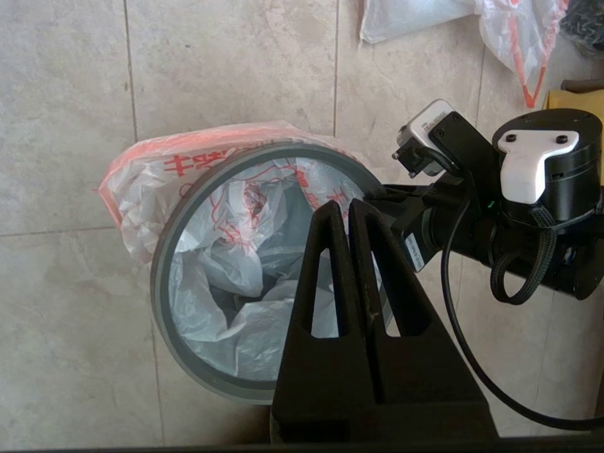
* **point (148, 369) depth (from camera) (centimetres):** 65.9
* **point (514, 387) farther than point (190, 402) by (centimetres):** 29.6
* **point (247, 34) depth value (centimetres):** 60.3
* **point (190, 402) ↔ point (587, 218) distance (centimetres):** 65.9
